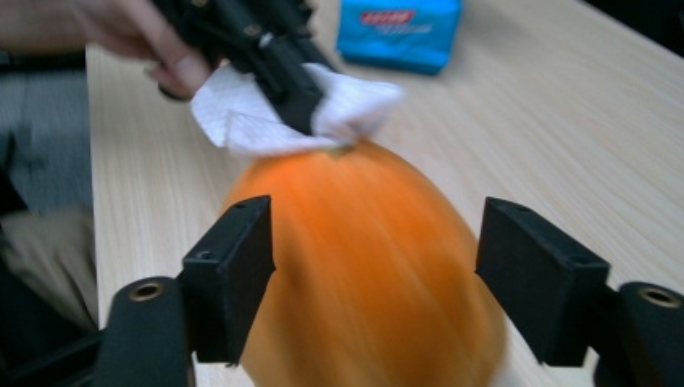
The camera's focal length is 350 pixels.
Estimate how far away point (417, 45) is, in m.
0.33
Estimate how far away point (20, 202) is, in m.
0.43
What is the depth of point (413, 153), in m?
0.29
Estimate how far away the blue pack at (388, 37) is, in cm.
32.3
